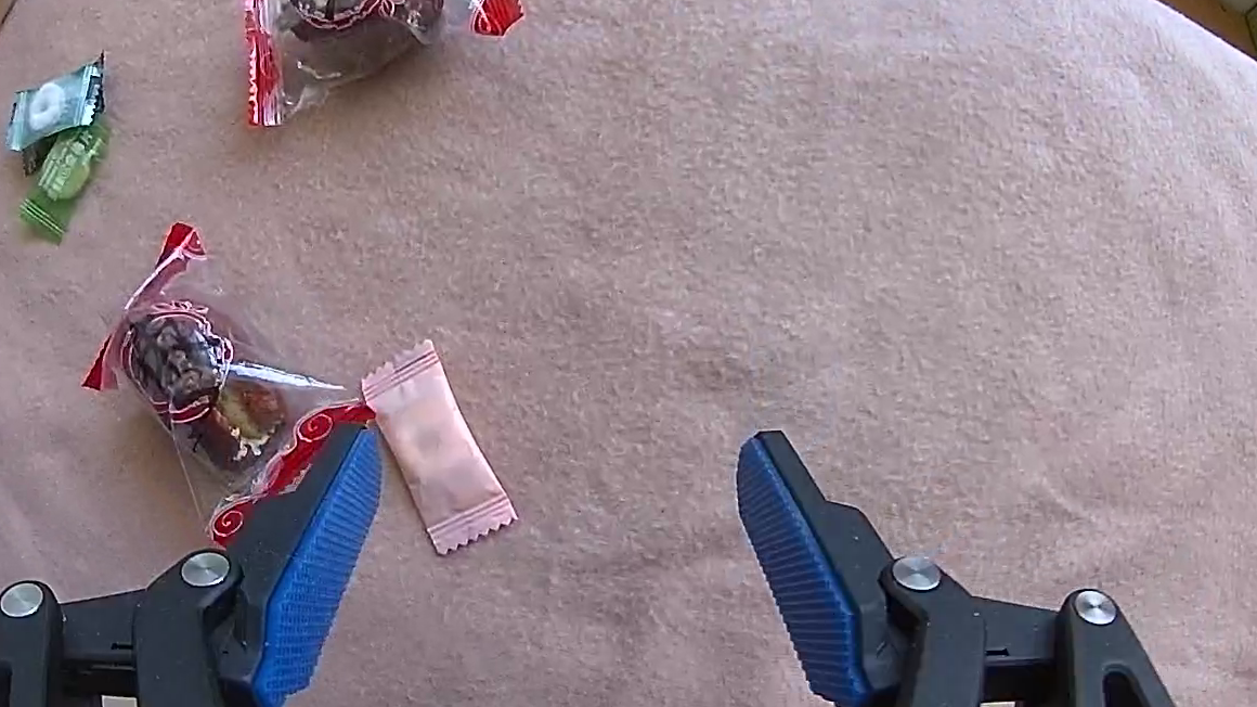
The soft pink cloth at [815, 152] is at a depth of 16.4 cm.
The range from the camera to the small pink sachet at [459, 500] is 14.9 cm.
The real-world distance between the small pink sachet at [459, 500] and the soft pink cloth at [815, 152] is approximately 12.5 cm.
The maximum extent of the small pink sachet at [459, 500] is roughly 4.7 cm.
